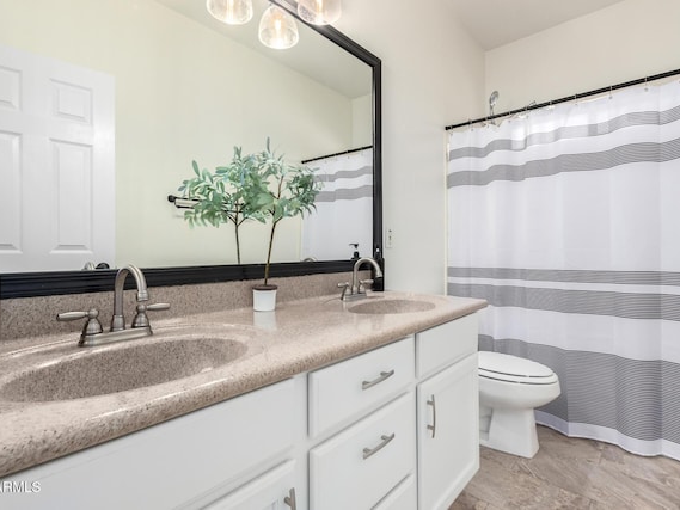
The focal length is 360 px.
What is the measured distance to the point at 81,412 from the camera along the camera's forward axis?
464 mm

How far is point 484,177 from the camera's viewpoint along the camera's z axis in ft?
7.40

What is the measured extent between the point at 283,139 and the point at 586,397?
203 cm

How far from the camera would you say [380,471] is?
0.96m

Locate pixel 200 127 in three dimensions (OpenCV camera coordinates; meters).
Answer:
(-0.46, -0.42, 1.17)

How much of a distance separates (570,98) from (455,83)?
822 mm

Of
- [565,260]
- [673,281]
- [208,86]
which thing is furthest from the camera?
[565,260]

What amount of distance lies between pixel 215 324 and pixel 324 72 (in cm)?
123

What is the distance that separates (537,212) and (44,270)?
2.21 meters

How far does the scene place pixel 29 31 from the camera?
0.86m

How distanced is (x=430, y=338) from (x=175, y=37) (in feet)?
4.07

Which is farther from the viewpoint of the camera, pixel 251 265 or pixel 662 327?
pixel 662 327

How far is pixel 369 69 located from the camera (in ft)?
5.93

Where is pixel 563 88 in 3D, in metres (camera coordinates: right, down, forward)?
(1.61, -1.20, 2.61)

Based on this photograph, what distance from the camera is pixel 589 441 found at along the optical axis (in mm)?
1933

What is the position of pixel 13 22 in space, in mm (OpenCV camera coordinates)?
(-764, -545, 840)

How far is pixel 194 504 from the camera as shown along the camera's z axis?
55 cm

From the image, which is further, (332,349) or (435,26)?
(435,26)

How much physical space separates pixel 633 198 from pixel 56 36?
2.35 metres

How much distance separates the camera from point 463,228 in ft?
7.61

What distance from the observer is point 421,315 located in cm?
116

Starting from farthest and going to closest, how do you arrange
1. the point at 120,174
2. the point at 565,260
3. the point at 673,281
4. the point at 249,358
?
the point at 565,260 → the point at 673,281 → the point at 120,174 → the point at 249,358
